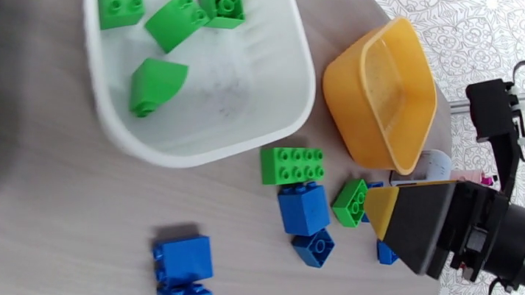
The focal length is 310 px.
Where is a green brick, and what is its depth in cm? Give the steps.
Location: (285, 165)
Opposite edges: (292, 148), (292, 183)
Apparent size = 183 - 148 = 35 px
Real size ≈ 3.2 cm
Distance = focal length * real size / apparent size = 310 * 3.2 / 35 = 28.3 cm
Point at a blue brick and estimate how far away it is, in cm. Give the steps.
Location: (303, 202)
Opposite edges: (299, 184), (310, 235)
Apparent size = sqrt((310 - 299)^2 + (235 - 184)^2) = 52 px
Real size ≈ 4.7 cm
Distance = focal length * real size / apparent size = 310 * 4.7 / 52 = 28.0 cm
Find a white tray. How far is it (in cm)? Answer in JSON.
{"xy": [246, 96], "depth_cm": 26.3}
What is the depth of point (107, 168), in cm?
18.8
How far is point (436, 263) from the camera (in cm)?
17.2
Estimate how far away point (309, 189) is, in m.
0.286
